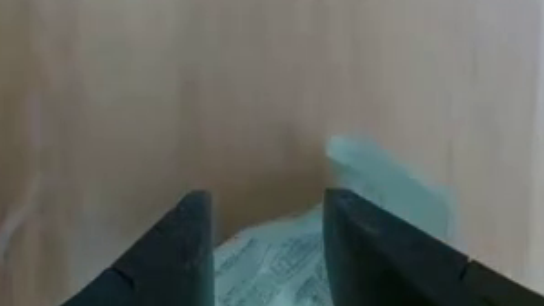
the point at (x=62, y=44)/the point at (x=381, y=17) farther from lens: The point at (x=381, y=17).
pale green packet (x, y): (x=388, y=188)
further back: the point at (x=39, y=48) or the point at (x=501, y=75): The point at (x=501, y=75).
